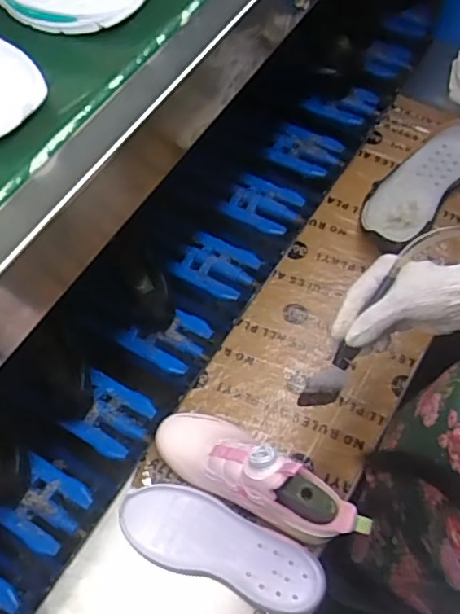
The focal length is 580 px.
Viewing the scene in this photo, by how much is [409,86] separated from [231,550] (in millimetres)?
815

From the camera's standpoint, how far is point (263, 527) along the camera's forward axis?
2.089ft

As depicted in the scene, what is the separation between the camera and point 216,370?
756mm

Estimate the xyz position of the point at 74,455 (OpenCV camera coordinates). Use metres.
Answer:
(-0.252, 0.241, 0.920)

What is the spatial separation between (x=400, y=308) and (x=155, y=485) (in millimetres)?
337

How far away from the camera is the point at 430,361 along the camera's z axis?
0.769m

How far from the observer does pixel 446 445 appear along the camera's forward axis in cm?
50.4

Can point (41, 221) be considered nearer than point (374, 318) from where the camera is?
Yes

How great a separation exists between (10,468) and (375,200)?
60.6 centimetres

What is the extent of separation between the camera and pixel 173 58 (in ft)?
1.581

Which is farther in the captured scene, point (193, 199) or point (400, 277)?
point (193, 199)

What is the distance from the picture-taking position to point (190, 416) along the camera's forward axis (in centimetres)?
68.4

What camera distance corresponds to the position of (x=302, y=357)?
76.3 cm

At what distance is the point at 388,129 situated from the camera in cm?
95.1

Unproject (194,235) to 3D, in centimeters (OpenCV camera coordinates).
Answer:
(-5.6, -11.3, 92.9)

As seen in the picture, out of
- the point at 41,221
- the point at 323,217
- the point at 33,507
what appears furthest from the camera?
the point at 323,217

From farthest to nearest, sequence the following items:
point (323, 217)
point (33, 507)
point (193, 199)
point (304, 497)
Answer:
point (193, 199) > point (323, 217) > point (33, 507) > point (304, 497)

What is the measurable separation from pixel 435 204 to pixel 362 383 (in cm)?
29.1

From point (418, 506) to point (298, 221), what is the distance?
0.476 m

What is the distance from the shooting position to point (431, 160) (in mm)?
894

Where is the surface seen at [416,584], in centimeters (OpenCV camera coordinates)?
(19.0, 28.2, 58.9)

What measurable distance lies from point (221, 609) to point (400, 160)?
0.693 m

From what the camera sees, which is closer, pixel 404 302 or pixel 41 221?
pixel 41 221
